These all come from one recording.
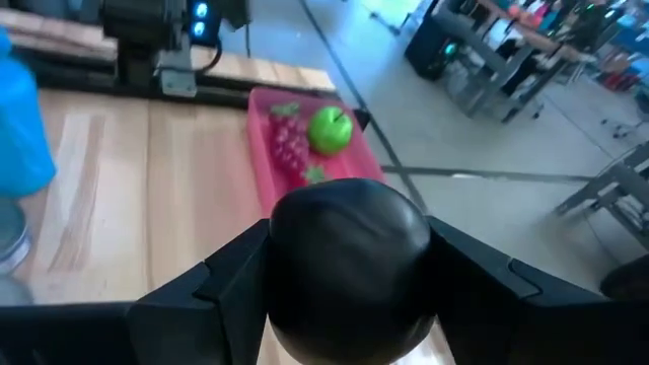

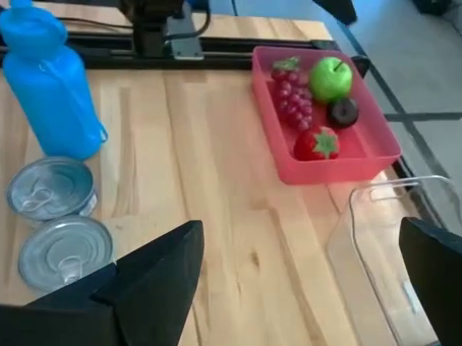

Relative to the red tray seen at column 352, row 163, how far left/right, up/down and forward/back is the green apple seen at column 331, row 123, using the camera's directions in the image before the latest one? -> Left 37 millimeters, then up 66 millimeters, then back 30 millimeters.
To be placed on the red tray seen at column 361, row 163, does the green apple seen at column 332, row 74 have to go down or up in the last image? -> Down.
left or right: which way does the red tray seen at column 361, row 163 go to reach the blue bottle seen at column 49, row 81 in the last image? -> Left.
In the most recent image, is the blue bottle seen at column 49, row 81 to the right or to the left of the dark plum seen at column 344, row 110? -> Left.
